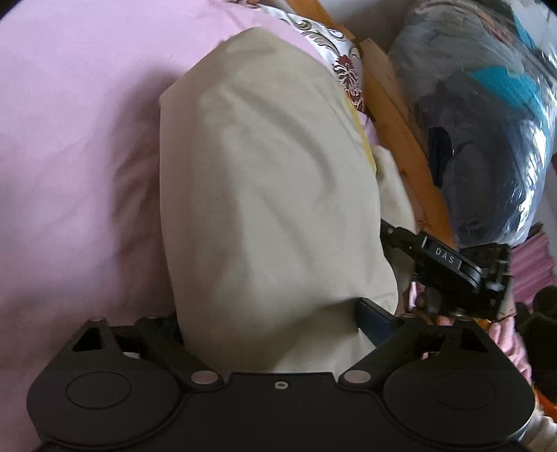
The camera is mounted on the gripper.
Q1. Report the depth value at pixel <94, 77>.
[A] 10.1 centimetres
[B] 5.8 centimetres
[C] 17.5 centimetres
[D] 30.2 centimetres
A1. [A]

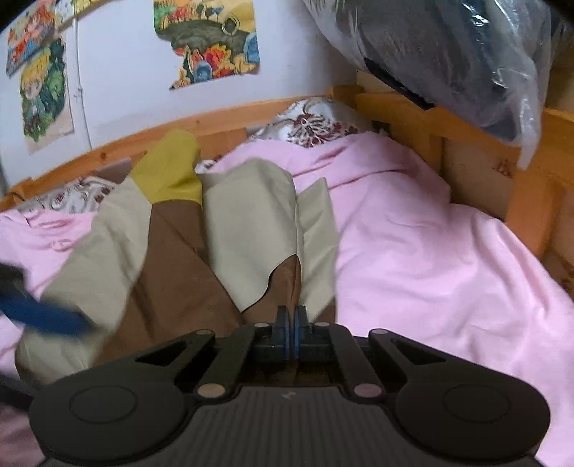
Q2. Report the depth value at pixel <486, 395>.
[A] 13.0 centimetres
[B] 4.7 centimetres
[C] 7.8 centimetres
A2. [B]

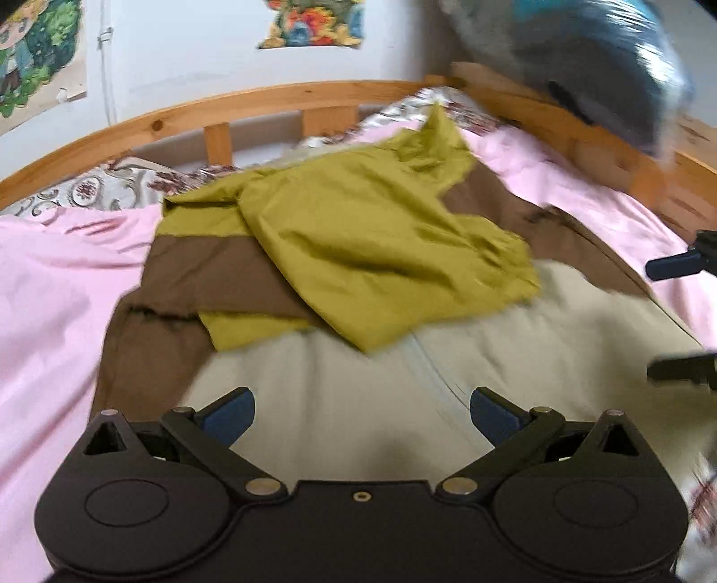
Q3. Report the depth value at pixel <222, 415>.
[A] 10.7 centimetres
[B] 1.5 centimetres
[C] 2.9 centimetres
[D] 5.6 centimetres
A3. [A]

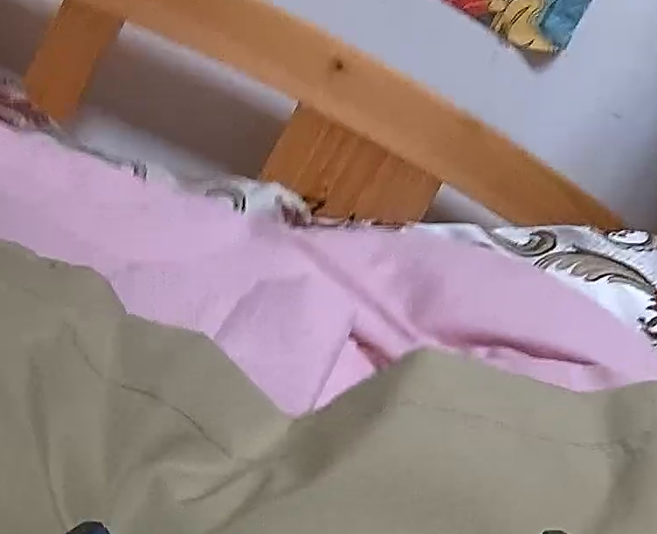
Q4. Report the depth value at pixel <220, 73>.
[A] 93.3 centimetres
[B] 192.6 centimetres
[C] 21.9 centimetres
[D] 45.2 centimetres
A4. [D]

